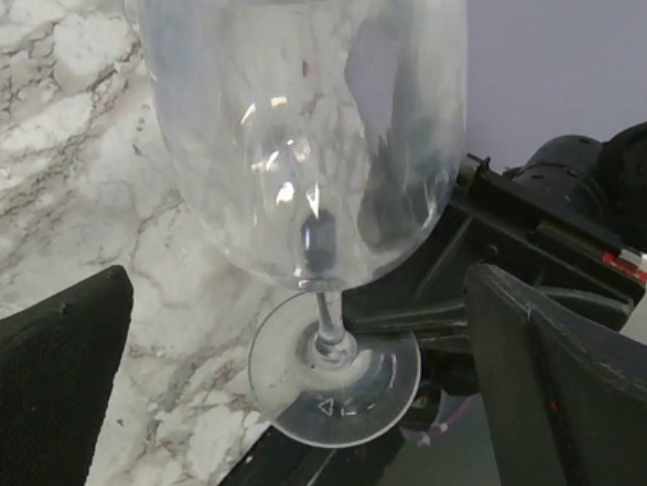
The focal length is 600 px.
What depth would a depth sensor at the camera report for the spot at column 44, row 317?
106 mm
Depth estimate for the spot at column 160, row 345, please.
445 mm
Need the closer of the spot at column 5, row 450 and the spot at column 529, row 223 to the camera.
the spot at column 5, row 450
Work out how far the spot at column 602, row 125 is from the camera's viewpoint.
689 mm
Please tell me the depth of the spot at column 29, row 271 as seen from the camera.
385 mm
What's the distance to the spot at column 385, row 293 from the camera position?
247 mm
